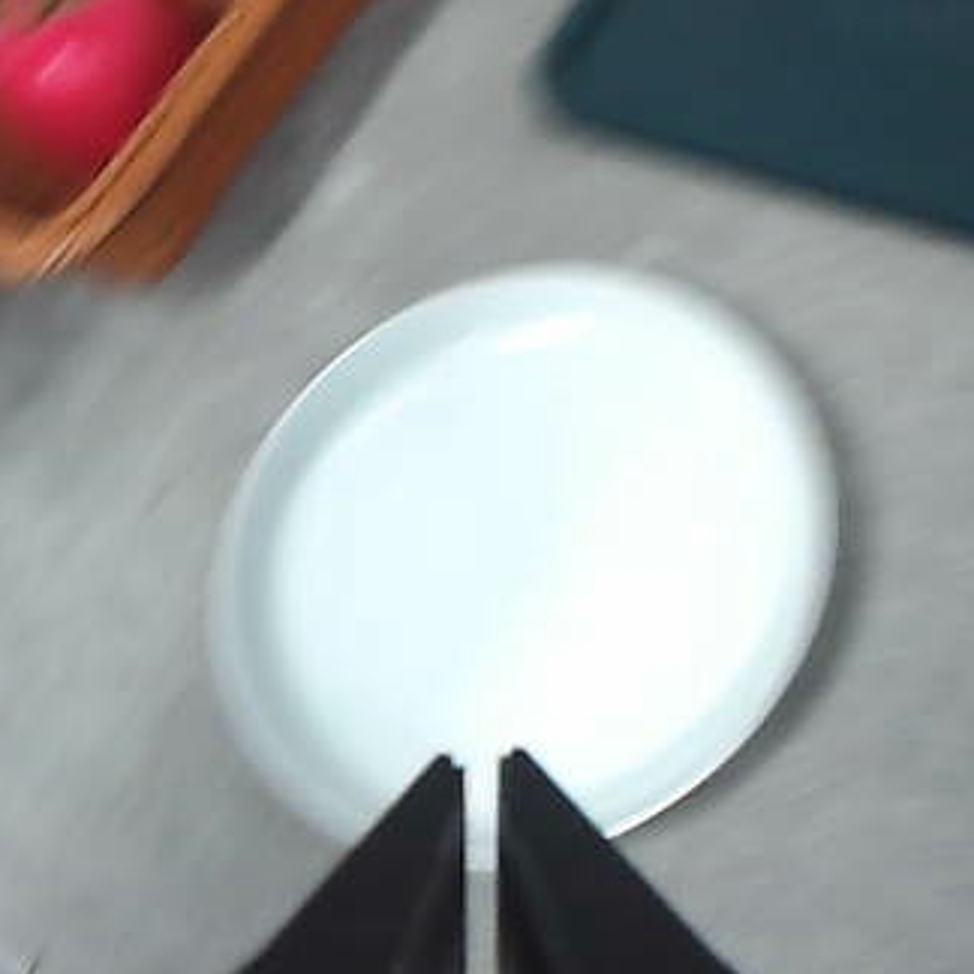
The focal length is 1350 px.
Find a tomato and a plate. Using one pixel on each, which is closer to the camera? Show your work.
Tomato: pixel (85, 52), depth ≈ 49.8 cm
Plate: pixel (530, 542), depth ≈ 40.7 cm
Depths: 40.7 < 49.8
Answer: plate
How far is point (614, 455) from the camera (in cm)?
40.8
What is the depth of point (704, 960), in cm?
8.5
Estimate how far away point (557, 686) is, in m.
0.384
